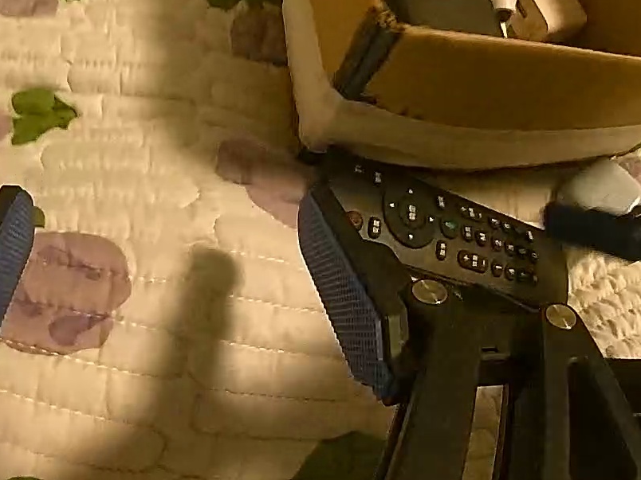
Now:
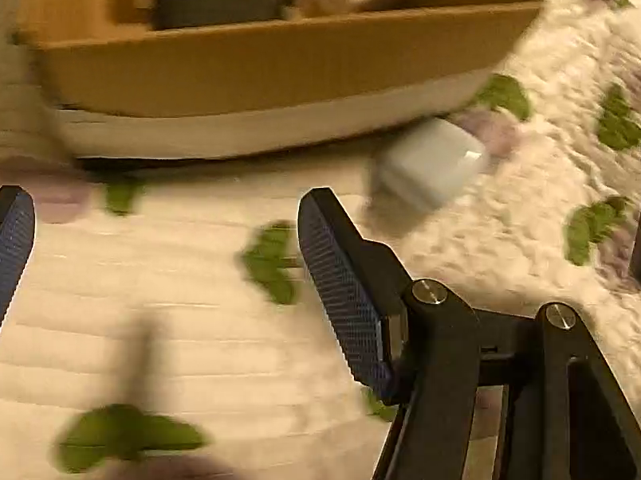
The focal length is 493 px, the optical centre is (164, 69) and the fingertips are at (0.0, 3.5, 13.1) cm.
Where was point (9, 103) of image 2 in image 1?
[215, 73]
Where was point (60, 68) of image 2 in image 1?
[396, 50]
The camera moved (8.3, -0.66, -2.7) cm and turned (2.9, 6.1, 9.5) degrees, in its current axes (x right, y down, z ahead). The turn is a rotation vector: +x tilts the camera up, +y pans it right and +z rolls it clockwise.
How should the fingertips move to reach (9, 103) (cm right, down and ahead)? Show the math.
Same point in image 1: (215, 73)
Lens distortion: small
Corrected for the turn = (215, 73) rotated by (-2.9, -6.1, -9.5) degrees = (165, 94)
Parallax in x = 165 − 9 = 156 px
Pixels from centre = 165 − 164 = 1 px
Depth = (focal length × move right − pixels from centre × move ahead) / parallax = (493 × 8.3 − 1 × (-2.7)) / 156 = (4091.9 − (-2.7)) / 156 = 4094.6 / 156 = 26.2 cm
Right of the camera ≈ -8.5 cm
Down from the camera ≈ 1.8 cm
From the fingertips = (right, down, depth) − fingertips = (-8.5, 1.8, 26.2) − (0.0, 3.5, 13.1) = (-8.5, -1.7, 13.1) cm
Between the fingers? no
